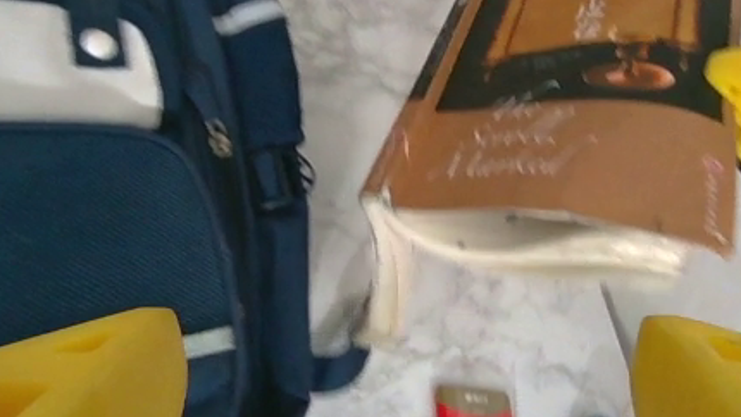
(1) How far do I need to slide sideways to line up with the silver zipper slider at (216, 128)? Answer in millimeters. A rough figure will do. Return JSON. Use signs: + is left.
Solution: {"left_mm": 101}
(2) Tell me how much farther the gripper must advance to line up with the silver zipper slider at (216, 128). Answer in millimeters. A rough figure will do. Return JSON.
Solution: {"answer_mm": 234}
